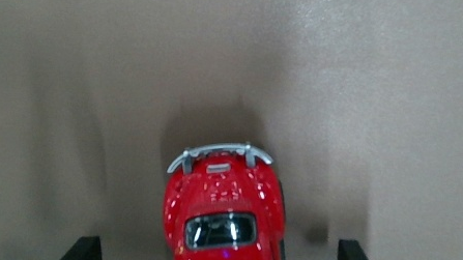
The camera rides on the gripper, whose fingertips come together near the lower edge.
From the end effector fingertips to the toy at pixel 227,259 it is 3.7 centimetres.
